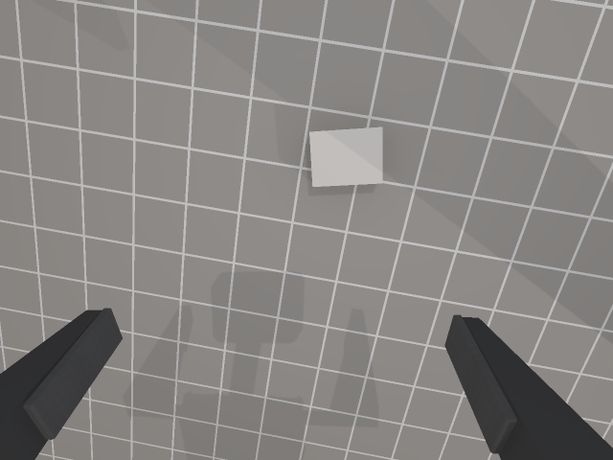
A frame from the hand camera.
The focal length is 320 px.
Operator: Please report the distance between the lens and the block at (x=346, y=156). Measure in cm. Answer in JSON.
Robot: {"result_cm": 16.8}
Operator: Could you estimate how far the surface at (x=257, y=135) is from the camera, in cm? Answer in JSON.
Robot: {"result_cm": 18.4}
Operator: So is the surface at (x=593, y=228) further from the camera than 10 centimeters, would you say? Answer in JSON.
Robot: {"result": true}
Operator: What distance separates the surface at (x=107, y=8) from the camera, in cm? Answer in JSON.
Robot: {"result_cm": 17.2}
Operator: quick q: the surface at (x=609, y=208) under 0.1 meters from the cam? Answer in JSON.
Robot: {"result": false}
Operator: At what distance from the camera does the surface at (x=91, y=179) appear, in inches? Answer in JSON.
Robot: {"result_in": 7.8}
